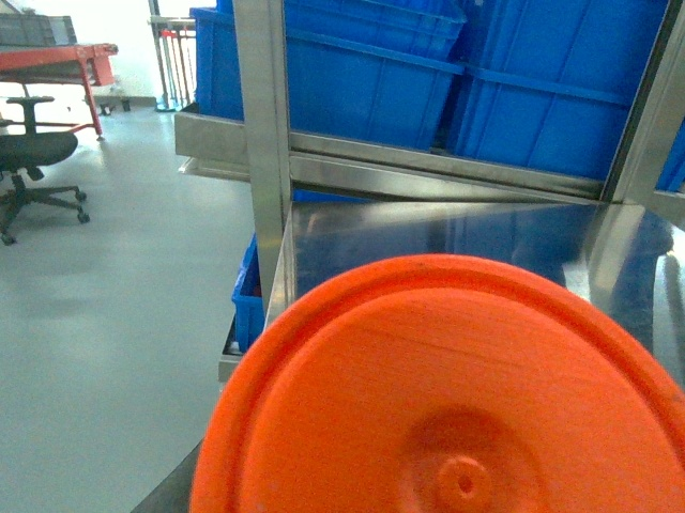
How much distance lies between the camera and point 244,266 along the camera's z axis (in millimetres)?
1055

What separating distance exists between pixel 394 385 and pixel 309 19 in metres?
0.77

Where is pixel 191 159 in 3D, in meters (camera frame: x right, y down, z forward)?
(-0.279, -0.190, 0.760)

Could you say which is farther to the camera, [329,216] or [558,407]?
[329,216]

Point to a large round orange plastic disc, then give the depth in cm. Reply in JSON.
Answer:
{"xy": [450, 397], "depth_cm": 7.7}

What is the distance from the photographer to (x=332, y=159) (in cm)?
71.6

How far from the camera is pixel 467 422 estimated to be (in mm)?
76

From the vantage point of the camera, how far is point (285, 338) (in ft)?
0.27

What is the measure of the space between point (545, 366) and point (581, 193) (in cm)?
82.4

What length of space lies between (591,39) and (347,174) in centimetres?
45.4

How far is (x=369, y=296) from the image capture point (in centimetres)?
8.4

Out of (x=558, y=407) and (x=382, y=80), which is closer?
(x=558, y=407)

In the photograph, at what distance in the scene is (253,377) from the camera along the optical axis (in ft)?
0.26

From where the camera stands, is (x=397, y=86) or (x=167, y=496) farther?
(x=397, y=86)

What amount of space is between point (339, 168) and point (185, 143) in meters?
0.26

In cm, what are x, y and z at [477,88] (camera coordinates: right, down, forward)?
(22.2, -30.8, 73.4)

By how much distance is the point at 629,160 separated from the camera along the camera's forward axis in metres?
0.72

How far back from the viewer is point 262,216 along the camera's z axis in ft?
2.40
